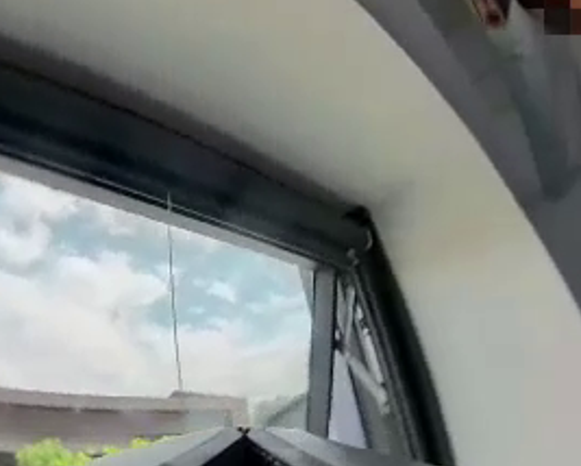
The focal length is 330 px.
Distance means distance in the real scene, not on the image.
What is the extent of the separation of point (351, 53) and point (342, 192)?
24.7 centimetres

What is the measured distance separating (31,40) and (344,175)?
0.468m

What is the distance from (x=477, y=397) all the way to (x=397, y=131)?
0.415m

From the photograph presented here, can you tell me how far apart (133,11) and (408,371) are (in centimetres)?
62.7

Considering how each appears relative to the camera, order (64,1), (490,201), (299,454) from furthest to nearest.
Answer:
(490,201)
(64,1)
(299,454)

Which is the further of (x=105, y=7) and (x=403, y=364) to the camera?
(x=403, y=364)

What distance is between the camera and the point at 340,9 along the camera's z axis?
13.00 inches

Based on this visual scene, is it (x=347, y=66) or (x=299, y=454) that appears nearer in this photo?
(x=299, y=454)

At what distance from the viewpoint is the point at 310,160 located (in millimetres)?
502

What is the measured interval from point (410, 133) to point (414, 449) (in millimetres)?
480

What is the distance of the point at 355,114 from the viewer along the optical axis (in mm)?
448

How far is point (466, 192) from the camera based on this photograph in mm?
562

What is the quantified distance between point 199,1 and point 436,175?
46.8 centimetres

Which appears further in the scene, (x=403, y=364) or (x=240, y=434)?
(x=403, y=364)

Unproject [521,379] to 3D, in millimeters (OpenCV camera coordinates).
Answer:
(336, 198, 404)

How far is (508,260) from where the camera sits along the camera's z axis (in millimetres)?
475

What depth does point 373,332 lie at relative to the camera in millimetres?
557

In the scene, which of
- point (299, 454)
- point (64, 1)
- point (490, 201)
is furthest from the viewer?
point (490, 201)

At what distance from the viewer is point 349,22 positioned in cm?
34.3

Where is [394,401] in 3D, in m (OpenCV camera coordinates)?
(0.175, 0.267, 0.486)

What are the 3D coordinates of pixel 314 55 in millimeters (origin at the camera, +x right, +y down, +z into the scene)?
(32, -207, 369)

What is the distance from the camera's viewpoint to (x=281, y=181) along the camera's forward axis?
20.63 inches

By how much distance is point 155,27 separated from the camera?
0.993 ft
